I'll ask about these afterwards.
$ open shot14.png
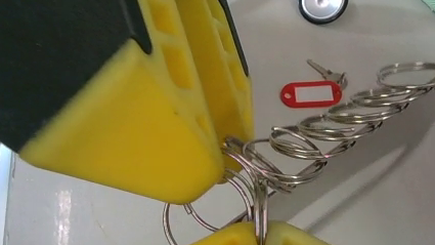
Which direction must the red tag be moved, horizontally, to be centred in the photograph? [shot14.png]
left
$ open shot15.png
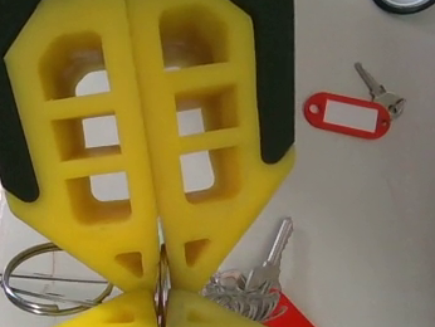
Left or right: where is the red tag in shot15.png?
right
